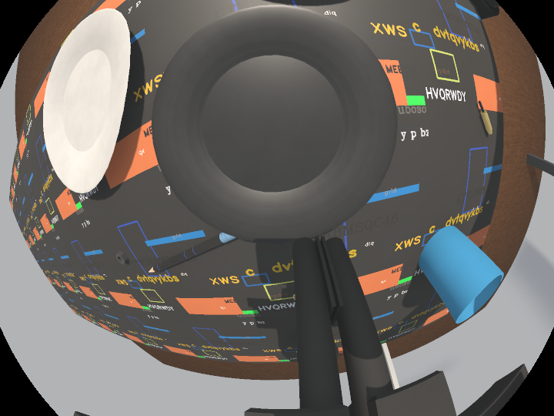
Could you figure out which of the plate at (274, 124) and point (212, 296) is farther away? Point (212, 296).
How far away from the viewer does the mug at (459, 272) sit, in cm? Roughly 11.3 cm.
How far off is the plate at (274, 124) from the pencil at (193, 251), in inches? Roughly 5.4 in.
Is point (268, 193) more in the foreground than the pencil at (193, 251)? Yes.
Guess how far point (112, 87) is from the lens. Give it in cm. Roughly 10.2 cm.
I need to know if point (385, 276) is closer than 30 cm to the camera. Yes.
